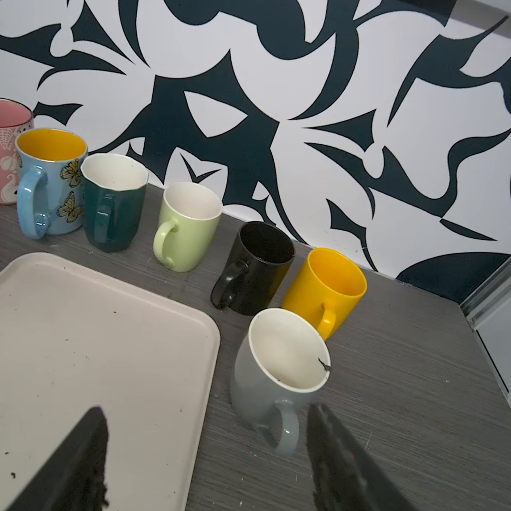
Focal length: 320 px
what sideways move puts the gripper in line with the handle seen at <32, 218>?
8.3 inches to the left
How far forward of the tool tip is the yellow mug, along the tool axis?
9.9 inches
Distance from the jaw tips to the handle seen at <32, 218> along the approach axis?
11.4 inches
Which way is the yellow mug from the fingertips, left or right, and how far?
5.6 inches to the right
